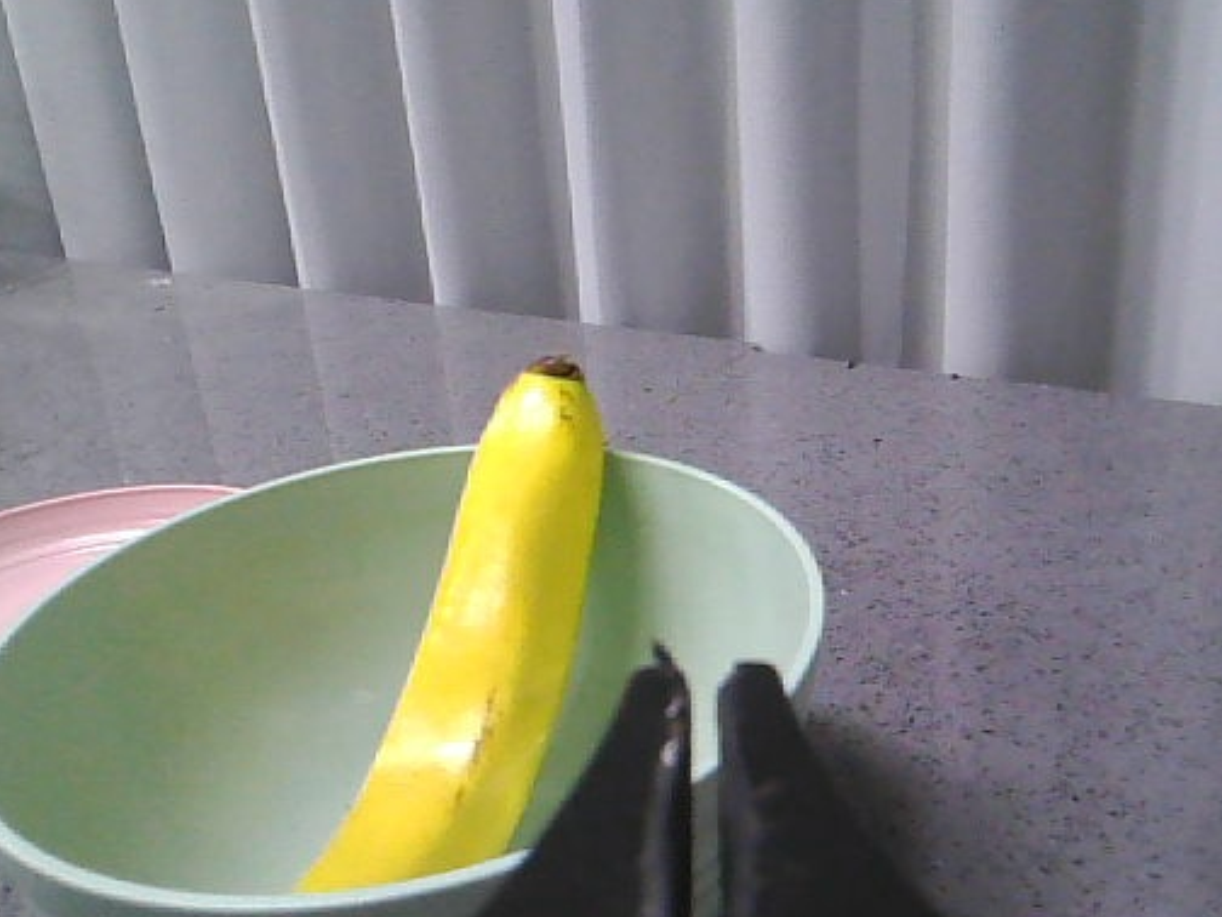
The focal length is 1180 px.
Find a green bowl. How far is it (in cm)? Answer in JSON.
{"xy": [163, 743], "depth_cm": 31.3}
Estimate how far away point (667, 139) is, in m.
0.764
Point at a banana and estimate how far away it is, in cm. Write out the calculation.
Location: (440, 804)
Opposite edges: (428, 622), (565, 678)
Size in pixels = sqrt((565 - 428)^2 + (678 - 622)^2) = 148 px
Physical size: about 3.9 cm
Depth = focal length * physical size / size in pixels = 1180 * 3.9 / 148 = 31.1 cm
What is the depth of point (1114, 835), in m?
0.335
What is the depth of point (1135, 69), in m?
0.615
